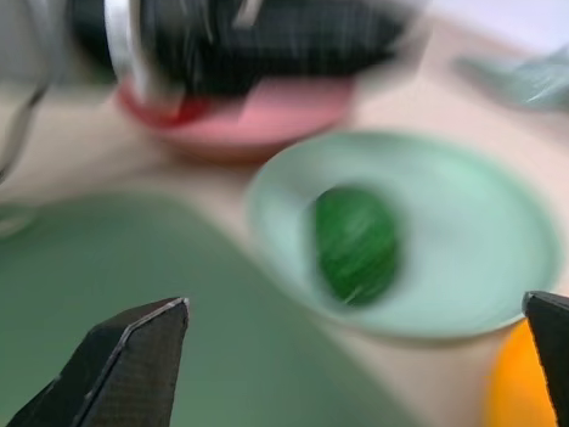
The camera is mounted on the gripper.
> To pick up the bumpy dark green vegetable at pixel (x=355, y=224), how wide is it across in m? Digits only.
0.050
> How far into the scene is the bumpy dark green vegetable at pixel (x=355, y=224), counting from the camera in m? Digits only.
0.272
